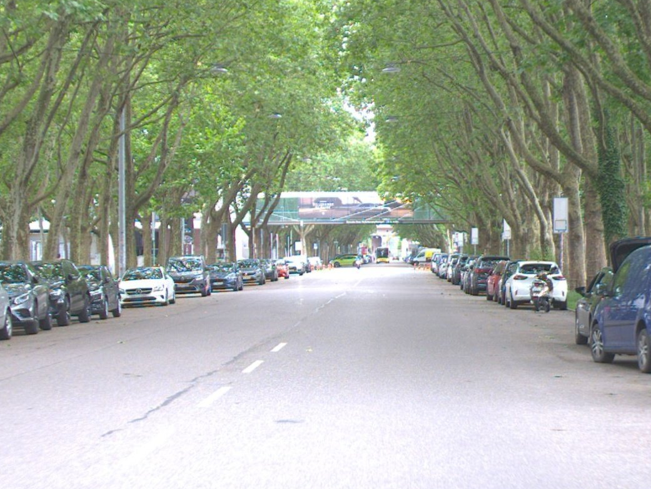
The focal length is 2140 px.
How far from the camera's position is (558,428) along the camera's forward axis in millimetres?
19977

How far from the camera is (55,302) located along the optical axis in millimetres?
46391

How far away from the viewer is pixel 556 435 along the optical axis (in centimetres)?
1907

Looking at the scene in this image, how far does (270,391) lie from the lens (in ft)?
81.6

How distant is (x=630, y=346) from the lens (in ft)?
103

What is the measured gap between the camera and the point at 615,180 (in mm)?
63800
